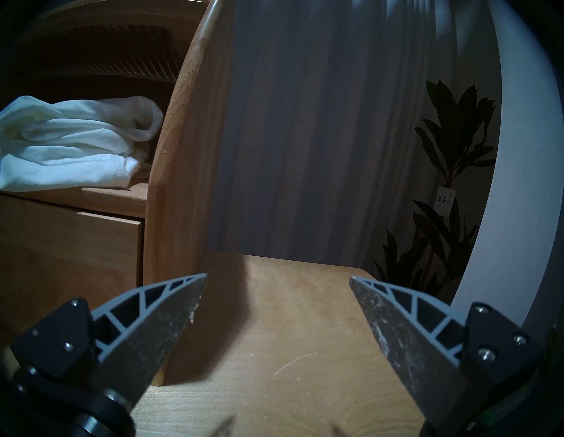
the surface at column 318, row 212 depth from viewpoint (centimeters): 109
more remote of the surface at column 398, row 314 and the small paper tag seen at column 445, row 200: small paper tag seen at column 445, row 200
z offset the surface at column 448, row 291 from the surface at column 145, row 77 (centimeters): 58
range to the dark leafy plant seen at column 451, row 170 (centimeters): 88
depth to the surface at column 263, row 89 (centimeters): 94
